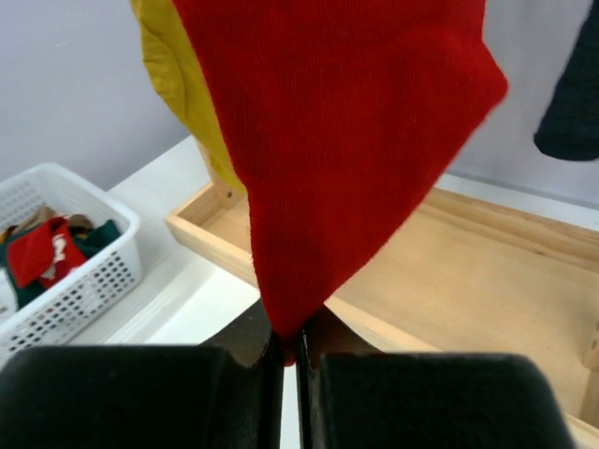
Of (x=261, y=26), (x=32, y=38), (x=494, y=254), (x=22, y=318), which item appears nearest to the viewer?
(x=261, y=26)

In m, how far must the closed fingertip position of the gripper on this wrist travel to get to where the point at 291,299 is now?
0.06

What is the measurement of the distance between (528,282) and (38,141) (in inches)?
32.91

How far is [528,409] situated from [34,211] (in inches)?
30.95

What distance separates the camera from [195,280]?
52.3 centimetres

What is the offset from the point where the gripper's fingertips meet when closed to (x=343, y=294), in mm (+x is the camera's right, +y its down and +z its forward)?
(59, 63, 308)

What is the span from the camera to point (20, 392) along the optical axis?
3.2cm

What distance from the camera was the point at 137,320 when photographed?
0.49 meters

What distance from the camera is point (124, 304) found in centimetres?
51.1

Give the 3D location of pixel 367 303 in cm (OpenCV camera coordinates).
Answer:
(8.2, 9.1, 44.1)

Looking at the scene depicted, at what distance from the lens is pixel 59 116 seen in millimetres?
699

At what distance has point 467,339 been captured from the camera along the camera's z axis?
38.7 cm

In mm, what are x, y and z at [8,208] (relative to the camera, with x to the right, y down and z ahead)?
(-496, -33, 619)

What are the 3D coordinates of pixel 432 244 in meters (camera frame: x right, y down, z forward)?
(0.179, 0.023, 0.490)

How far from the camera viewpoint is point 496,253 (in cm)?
46.1

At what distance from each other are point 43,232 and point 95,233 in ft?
0.23

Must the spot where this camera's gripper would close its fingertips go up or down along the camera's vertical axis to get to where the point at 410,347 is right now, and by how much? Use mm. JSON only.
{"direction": "down", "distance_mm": 93}

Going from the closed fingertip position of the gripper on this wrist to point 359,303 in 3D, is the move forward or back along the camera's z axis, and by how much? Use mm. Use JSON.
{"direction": "forward", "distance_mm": 294}

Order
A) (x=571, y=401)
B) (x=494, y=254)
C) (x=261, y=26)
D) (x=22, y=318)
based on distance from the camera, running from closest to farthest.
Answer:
(x=261, y=26), (x=571, y=401), (x=22, y=318), (x=494, y=254)

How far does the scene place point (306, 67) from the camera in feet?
0.26

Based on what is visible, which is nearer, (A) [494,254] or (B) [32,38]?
(A) [494,254]

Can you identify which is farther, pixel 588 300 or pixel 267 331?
pixel 588 300

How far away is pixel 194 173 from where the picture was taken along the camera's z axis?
0.73 meters

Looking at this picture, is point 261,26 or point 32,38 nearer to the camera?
point 261,26

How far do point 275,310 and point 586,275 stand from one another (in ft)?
1.54

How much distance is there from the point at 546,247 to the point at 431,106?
44.2 cm

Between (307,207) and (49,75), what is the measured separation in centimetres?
79.0
